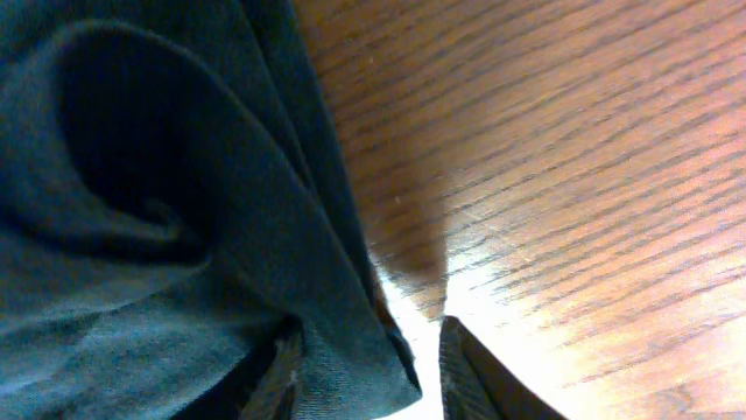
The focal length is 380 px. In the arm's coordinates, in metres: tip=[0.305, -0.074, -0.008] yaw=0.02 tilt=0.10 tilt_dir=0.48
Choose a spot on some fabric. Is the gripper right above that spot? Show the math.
Fabric: pixel (182, 245)
Going straight down, the gripper lands at: (368, 347)
Error right in the image ≈ -0.037 m
Error up in the image ≈ 0.033 m
Image right, in the arm's axes = (cos(yaw), sin(yaw)) = (cos(0.02), sin(0.02)) = (1.000, 0.020)
Image up, in the arm's axes = (-sin(yaw), cos(yaw)) = (-0.020, 1.000)
Move = error right × image right + error up × image up = -0.037 × (1.000, 0.020) + 0.033 × (-0.020, 1.000) = (-0.038, 0.032) m
Target = tip + move = (0.305, -0.074) + (-0.038, 0.032) = (0.267, -0.042) m
Length of the move = √((-0.038)² + 0.032²) = 0.050 m
Lined up (within 0.02 m)? 0.050 ≥ 0.02, so no
